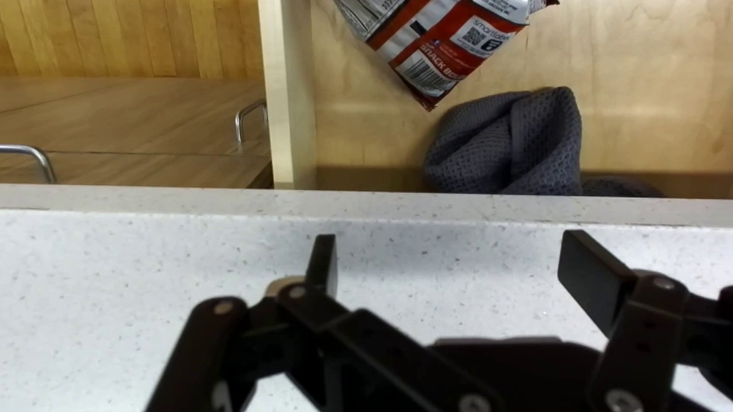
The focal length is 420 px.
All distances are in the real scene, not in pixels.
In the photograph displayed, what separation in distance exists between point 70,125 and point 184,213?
42.7 centimetres

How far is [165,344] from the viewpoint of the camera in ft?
0.792

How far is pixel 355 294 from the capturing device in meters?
0.221

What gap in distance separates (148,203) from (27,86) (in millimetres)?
866

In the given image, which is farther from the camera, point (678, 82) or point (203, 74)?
point (203, 74)

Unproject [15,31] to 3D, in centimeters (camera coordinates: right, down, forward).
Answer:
(-85.4, -40.8, 100.6)

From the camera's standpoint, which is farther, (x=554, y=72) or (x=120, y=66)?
(x=120, y=66)

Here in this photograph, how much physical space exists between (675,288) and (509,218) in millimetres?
97

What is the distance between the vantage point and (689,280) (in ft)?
0.678

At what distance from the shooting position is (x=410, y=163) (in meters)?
0.351

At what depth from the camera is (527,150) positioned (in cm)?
30.4

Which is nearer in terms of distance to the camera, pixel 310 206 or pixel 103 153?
pixel 310 206

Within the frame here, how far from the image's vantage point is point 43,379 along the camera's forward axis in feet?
0.844

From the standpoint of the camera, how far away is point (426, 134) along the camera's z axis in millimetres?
341

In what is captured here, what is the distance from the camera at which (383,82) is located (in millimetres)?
327

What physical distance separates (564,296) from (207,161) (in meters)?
0.314

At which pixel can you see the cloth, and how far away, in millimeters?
[509, 143], 305 millimeters

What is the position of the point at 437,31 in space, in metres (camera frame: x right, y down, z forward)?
(0.039, -0.099, 0.243)
